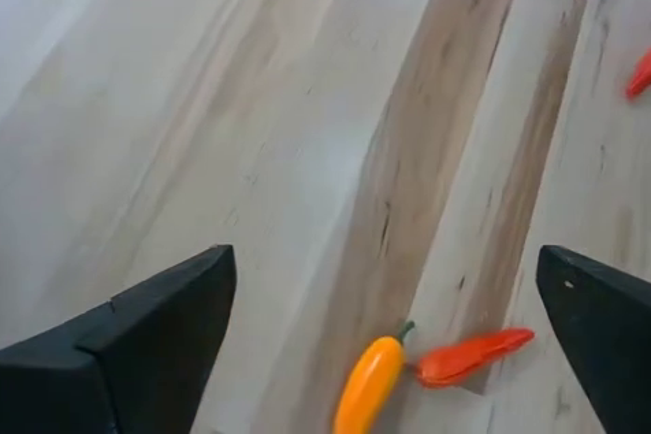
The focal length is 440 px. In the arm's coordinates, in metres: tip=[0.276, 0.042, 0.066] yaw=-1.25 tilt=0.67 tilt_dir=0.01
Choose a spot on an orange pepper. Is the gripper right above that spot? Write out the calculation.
Orange pepper: pixel (369, 382)
Spot straight below the gripper: (332, 290)
Offset right in the picture ≈ 0.014 m
Offset up in the picture ≈ -0.035 m
Picture right, in the arm's axes = (cos(yaw), sin(yaw)) = (cos(-1.25), sin(-1.25)) = (0.315, -0.949)
Picture up, in the arm's axes = (-sin(yaw), cos(yaw)) = (0.949, 0.315)
Move = offset right × picture right + offset up × picture up = 0.014 × (0.315, -0.949) + (-0.035) × (0.949, 0.315) = (-0.029, -0.024) m
Target = tip + move = (0.276, 0.042) + (-0.029, -0.024) = (0.247, 0.018) m
Length of the move = √((-0.029)² + (-0.024)²) = 0.038 m
Lined up (within 0.02 m)? 0.038 ≥ 0.02, so no
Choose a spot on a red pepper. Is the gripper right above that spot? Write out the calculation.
Red pepper: pixel (475, 353)
Spot straight below the gripper: (332, 290)
Offset right in the picture ≈ 0.059 m
Offset up in the picture ≈ -0.026 m
Picture right, in the arm's axes = (cos(yaw), sin(yaw)) = (cos(-1.25), sin(-1.25)) = (0.315, -0.949)
Picture up, in the arm's axes = (-sin(yaw), cos(yaw)) = (0.949, 0.315)
Move = offset right × picture right + offset up × picture up = 0.059 × (0.315, -0.949) + (-0.026) × (0.949, 0.315) = (-0.006, -0.064) m
Target = tip + move = (0.276, 0.042) + (-0.006, -0.064) = (0.270, -0.022) m
Length of the move = √((-0.006)² + (-0.064)²) = 0.064 m
Lined up (within 0.02 m)? 0.064 ≥ 0.02, so no
